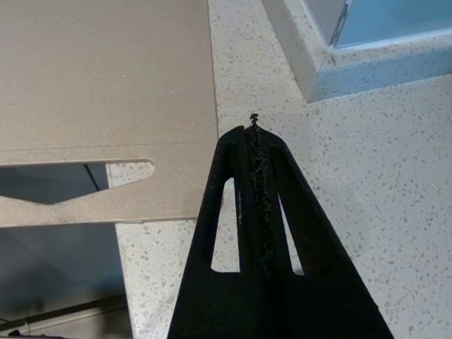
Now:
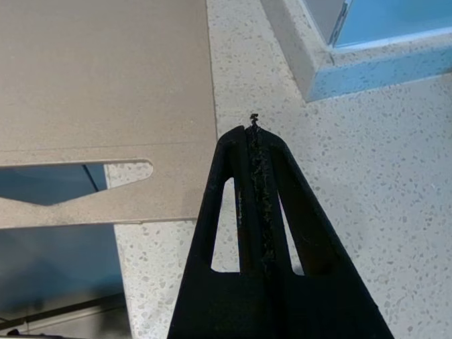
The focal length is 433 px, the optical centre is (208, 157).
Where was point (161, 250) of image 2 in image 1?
[162, 249]
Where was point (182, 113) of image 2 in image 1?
[183, 113]
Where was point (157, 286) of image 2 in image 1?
[159, 286]
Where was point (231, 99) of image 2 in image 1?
[232, 99]
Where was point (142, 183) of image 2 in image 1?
[143, 182]
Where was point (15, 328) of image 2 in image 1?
[16, 329]
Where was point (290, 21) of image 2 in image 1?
[291, 21]
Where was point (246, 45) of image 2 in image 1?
[247, 46]
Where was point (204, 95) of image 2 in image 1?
[205, 95]
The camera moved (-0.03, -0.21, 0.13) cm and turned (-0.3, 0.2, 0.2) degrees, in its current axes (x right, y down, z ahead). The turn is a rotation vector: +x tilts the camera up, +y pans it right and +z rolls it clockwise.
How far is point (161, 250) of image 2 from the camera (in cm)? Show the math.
Same point in image 1: (162, 249)
Lens distortion: small
Without the rotation = (162, 249) rotated by (0.3, -0.2, -0.2) degrees = (161, 247)
Parallax in y = 247 - 250 = -3 px, too small to triangulate
Depth by eye: about 30.3 cm
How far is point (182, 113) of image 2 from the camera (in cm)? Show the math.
Same point in image 1: (183, 113)
Lens distortion: small
Without the rotation = (183, 113) rotated by (0.3, -0.2, -0.2) degrees = (181, 111)
Parallax in y = 111 - 113 = -2 px, too small to triangulate
Depth by eye: about 34.8 cm
